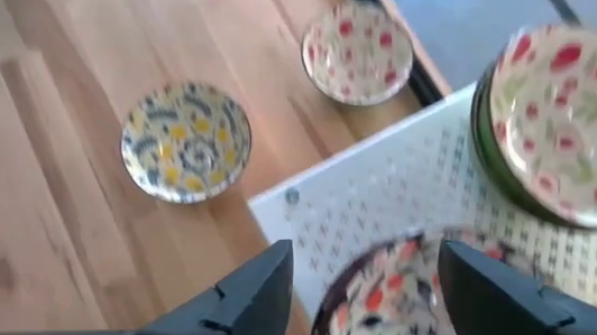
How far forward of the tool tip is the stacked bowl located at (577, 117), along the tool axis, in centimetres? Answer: Roughly 14.4 centimetres
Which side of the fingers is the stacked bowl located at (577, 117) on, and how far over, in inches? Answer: Right 5.9 inches
